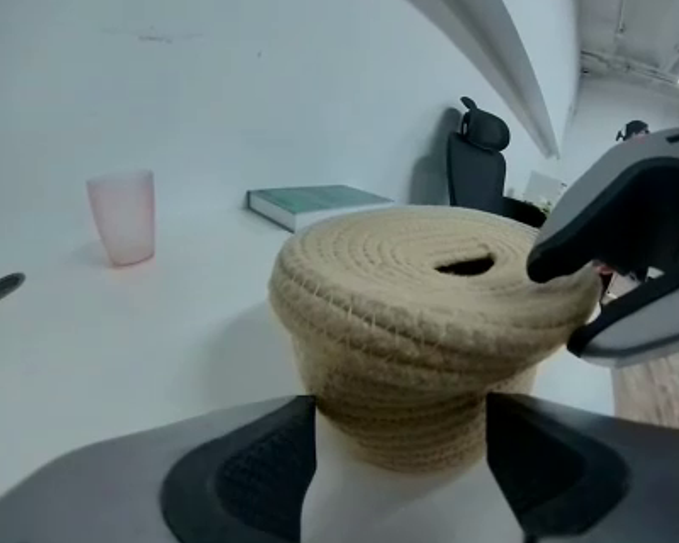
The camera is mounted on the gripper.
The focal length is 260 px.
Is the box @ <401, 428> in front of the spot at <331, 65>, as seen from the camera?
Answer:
Yes.
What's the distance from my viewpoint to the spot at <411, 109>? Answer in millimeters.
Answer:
684 millimeters.
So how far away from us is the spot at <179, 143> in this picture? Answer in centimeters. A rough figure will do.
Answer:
38 centimeters.
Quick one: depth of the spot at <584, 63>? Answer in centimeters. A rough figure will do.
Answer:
202 centimeters.
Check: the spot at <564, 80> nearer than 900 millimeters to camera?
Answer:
No.
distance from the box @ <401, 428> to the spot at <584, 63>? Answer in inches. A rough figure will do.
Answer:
203 inches.
